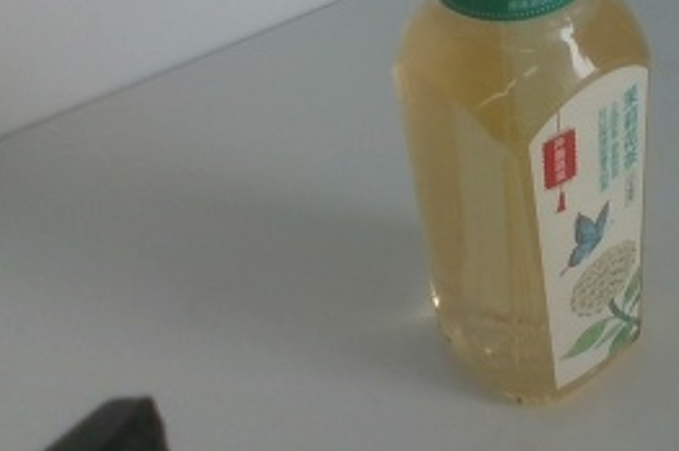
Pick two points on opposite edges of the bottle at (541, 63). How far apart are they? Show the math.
Physical size ≈ 6.8 cm
Endpoints: (397, 88), (647, 46)
Size in the image = sqrt((647 - 397)^2 + (88 - 46)^2) = 254 px
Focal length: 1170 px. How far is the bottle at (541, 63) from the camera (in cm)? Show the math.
Distance = focal length * physical size / size in the image = 1170 * 6.8 / 254 = 31.3 cm
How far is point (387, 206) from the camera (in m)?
0.47
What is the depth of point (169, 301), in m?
0.44
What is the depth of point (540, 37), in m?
0.29
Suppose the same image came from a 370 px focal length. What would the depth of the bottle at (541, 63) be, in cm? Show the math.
Distance = focal length * physical size / size in the image = 370 * 6.8 / 254 = 9.9 cm
